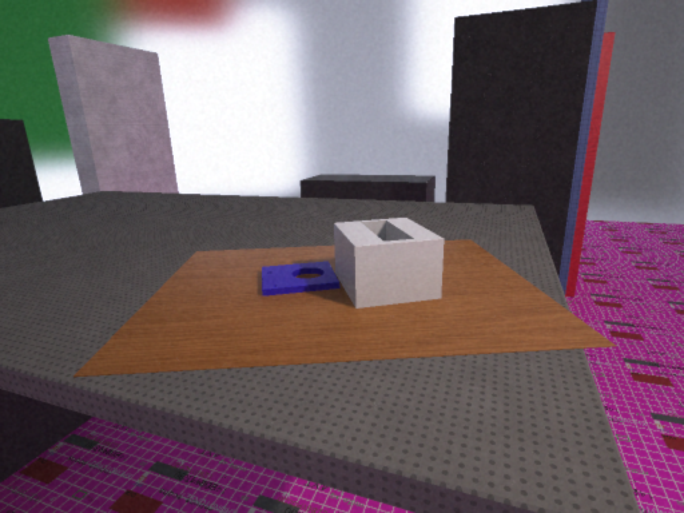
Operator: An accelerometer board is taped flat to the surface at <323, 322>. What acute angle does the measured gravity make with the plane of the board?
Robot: approximately 90°
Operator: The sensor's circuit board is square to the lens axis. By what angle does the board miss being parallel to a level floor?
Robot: approximately 72°
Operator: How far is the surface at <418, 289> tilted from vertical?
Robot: approximately 0°
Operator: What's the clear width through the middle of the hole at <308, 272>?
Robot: approximately 4.4 cm
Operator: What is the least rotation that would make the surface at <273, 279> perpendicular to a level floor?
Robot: approximately 90°
